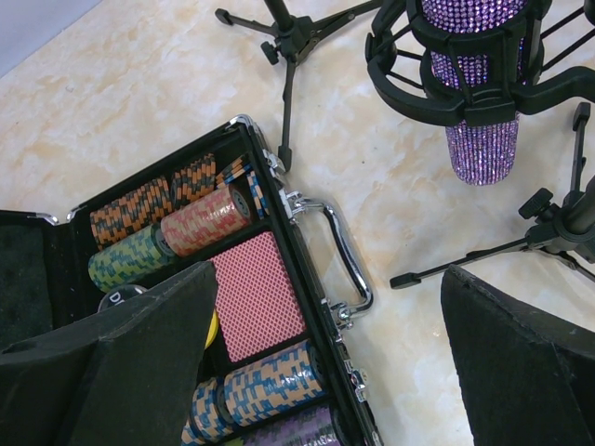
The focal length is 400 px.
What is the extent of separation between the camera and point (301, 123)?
14.92 inches

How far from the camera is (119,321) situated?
9.3 centimetres

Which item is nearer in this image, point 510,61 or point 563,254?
point 510,61

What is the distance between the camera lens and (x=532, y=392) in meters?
0.078

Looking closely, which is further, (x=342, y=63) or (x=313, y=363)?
(x=342, y=63)

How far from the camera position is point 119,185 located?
38.6cm

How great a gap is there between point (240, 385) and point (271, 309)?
0.059 m

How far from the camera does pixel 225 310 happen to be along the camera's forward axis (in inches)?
12.84

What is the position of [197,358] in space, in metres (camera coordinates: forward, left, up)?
(0.131, 0.032, -0.043)

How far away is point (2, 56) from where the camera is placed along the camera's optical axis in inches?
22.64

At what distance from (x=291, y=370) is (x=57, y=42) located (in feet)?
1.767

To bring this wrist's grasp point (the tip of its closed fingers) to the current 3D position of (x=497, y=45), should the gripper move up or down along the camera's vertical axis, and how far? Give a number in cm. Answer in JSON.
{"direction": "up", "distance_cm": 8.1}

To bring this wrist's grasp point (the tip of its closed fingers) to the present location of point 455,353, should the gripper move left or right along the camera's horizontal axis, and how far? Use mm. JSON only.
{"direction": "right", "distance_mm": 42}

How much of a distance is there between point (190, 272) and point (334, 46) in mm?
327

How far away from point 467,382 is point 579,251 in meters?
0.157

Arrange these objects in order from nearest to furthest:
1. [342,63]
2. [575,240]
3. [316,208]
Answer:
1. [575,240]
2. [316,208]
3. [342,63]

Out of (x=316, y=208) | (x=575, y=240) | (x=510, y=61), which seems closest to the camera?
(x=510, y=61)

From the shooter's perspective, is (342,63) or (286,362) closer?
(286,362)

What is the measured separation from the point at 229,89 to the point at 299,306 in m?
0.246

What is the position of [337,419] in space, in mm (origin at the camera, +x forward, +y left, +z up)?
(258, -26, -128)

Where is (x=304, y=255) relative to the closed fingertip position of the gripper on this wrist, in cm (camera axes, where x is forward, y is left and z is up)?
(15.9, 0.4, -0.6)

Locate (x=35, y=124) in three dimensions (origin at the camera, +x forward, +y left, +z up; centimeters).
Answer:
(51.4, 32.2, 12.1)

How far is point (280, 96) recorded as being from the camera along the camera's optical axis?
396 mm

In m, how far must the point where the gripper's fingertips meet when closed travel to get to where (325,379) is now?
0.153

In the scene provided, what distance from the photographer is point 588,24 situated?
0.310 m

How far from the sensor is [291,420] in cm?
26.8

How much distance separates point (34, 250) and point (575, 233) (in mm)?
430
